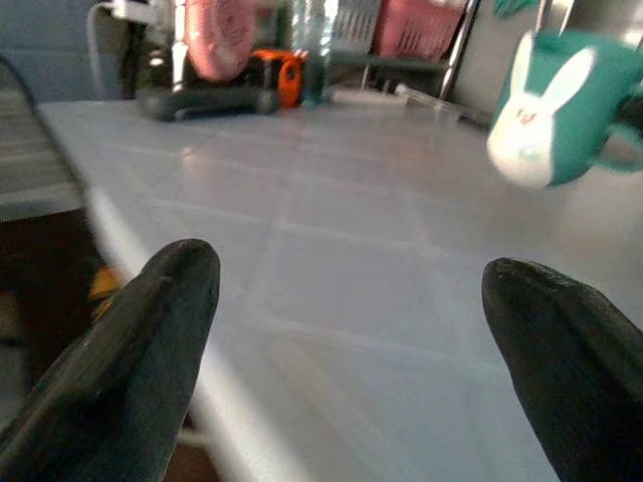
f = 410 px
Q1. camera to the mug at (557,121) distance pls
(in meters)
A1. It's 0.288 m away.

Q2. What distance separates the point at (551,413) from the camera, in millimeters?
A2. The camera is 74 mm from the point at (551,413).

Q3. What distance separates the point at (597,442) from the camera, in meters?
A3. It's 0.063 m away.

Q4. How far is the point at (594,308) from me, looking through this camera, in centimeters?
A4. 7.1 cm or so.

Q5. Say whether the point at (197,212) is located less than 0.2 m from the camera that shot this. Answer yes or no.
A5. no

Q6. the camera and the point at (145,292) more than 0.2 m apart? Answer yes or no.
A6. no

